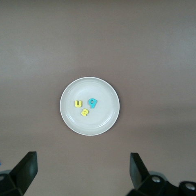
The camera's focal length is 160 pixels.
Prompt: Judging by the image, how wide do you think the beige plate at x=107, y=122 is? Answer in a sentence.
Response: The beige plate at x=107, y=122 measures 0.200 metres across.

